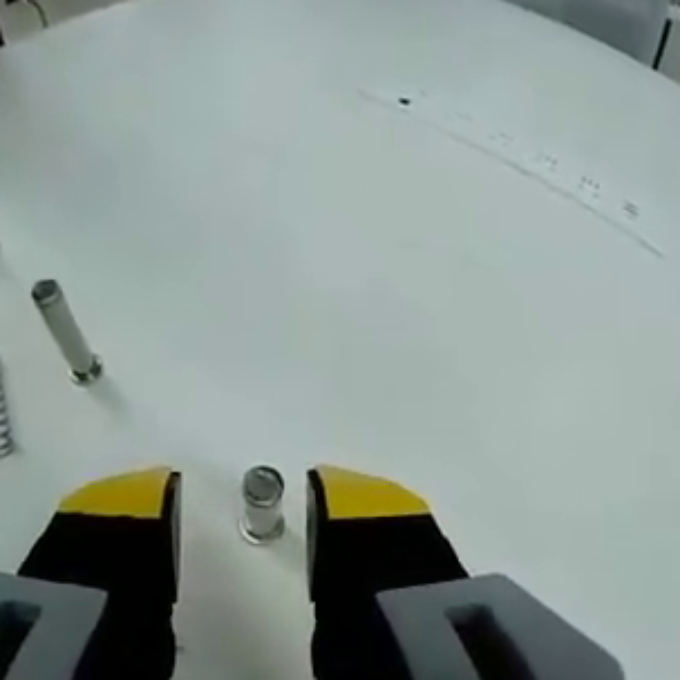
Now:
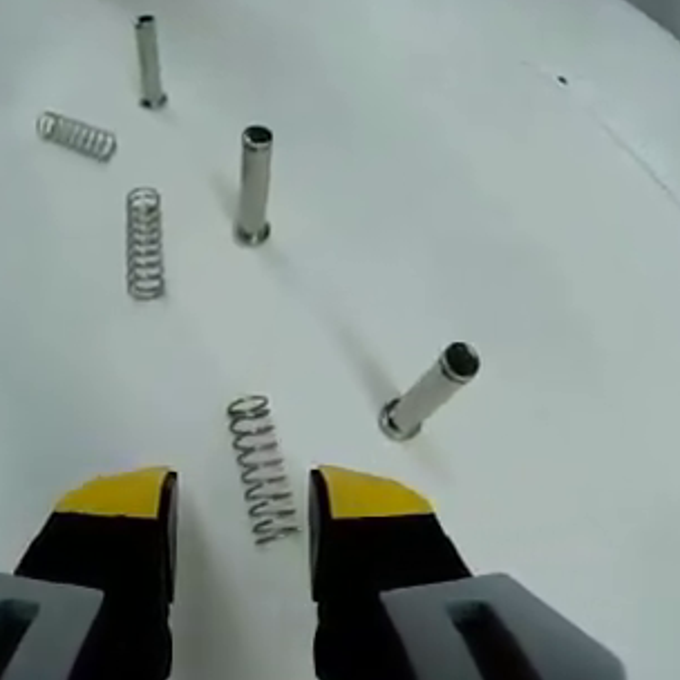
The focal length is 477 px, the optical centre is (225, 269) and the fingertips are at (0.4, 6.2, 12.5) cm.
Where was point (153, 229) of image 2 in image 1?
out of view
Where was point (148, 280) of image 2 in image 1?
out of view
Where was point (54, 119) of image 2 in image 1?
out of view
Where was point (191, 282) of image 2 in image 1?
[39, 431]
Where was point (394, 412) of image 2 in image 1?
[249, 522]
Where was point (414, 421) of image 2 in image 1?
[274, 521]
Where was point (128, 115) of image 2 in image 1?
out of view
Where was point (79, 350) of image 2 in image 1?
out of view
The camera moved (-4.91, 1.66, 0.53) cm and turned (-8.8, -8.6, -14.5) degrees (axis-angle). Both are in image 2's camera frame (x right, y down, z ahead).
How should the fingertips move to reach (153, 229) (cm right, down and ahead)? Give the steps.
Same point in image 1: out of view, so can't triangulate
Depth by eye ≈ 21.4 cm
Right of the camera = (x − centre x) × depth / focal length = (153 − 225) × 21.4 / 477 = -3.2 cm
Down from the camera = (y − centre y) × depth / focal length = (229 − 269) × 21.4 / 477 = -1.8 cm
From the fingertips = (right, down, depth) − fingertips = (-3.2, -1.8, 21.4) − (0.4, 6.2, 12.5) = (-3.6, -8.0, 8.9) cm
If I closed now, would that point be between the fingertips? no
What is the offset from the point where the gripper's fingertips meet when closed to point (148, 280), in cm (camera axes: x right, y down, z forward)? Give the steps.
Same point in image 1: out of view, so can't triangulate
Depth by eye ≈ 19.9 cm
Right of the camera = (x − centre x) × depth / focal length = (148 − 225) × 19.9 / 477 = -3.2 cm
Down from the camera = (y − centre y) × depth / focal length = (280 − 269) × 19.9 / 477 = 0.5 cm
From the fingertips = (right, down, depth) − fingertips = (-3.2, 0.5, 19.9) − (0.4, 6.2, 12.5) = (-3.6, -5.7, 7.4) cm
If I closed now, would that point be between the fingertips? no
